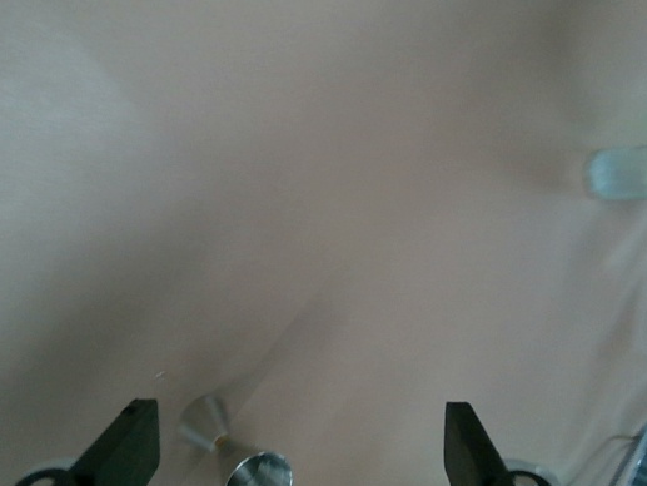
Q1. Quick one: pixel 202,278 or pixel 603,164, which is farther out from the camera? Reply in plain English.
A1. Farther: pixel 603,164

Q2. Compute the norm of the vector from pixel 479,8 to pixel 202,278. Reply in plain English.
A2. ~0.426 m

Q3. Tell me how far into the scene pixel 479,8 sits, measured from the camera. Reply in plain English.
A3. Pixel 479,8 sits about 0.534 m away.

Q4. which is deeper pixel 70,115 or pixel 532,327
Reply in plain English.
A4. Pixel 532,327 sits farther back.

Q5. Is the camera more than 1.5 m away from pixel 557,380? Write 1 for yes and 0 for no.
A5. 0

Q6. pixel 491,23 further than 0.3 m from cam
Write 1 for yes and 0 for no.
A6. 1

